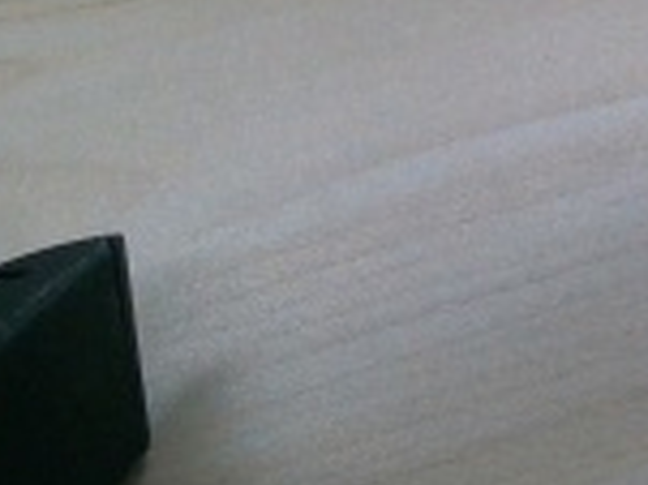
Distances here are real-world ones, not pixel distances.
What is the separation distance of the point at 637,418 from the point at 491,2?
5.9 cm

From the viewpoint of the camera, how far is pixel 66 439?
81 mm

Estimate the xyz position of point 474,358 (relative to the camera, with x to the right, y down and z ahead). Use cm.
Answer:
(1.7, 1.3, 10.2)

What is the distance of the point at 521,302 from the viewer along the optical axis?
0.104 meters

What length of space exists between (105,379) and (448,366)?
0.118 ft

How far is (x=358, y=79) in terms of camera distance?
121 millimetres

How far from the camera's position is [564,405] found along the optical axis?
0.320 ft

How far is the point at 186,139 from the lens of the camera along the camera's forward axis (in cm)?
12.2

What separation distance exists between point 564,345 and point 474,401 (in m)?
0.012

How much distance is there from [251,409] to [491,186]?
0.038 meters

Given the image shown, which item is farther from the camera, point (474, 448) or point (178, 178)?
point (178, 178)

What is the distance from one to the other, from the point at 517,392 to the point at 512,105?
0.122 feet

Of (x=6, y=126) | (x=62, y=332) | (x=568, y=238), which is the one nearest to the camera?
(x=62, y=332)

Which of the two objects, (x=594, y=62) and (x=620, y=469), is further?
(x=594, y=62)

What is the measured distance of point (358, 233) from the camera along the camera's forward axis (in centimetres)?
11.1

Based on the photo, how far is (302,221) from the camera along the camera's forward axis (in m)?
0.114

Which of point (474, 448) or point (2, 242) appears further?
point (2, 242)

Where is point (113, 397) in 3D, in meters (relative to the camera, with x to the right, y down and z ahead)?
(-0.018, 0.014, 0.088)

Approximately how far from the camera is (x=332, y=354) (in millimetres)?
105

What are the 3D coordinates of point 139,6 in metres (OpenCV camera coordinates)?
(-0.024, -0.032, 0.133)

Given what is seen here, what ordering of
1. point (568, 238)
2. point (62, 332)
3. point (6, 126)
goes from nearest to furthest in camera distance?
point (62, 332) < point (568, 238) < point (6, 126)

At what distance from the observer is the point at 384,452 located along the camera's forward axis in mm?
100
